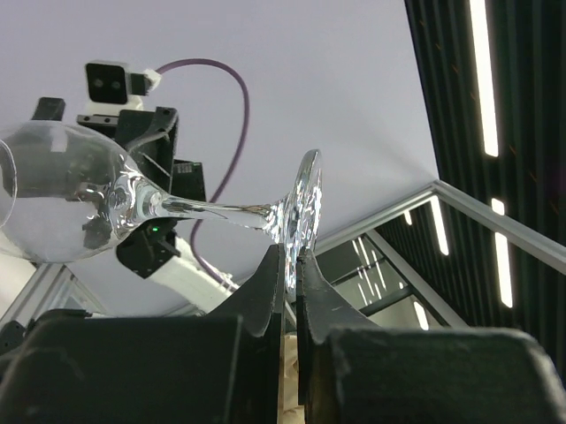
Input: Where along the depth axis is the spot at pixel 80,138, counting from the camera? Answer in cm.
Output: 17.0 centimetres from the camera.
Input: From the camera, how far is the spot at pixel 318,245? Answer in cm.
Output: I'd say 92.1 centimetres.
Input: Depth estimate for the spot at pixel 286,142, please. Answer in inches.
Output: It's about 30.6 inches away.
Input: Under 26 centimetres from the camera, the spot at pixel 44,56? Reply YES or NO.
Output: NO
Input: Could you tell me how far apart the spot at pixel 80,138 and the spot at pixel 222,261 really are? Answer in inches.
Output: They're about 29.7 inches apart.
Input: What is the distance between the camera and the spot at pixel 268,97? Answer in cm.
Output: I'd say 72.5 centimetres.
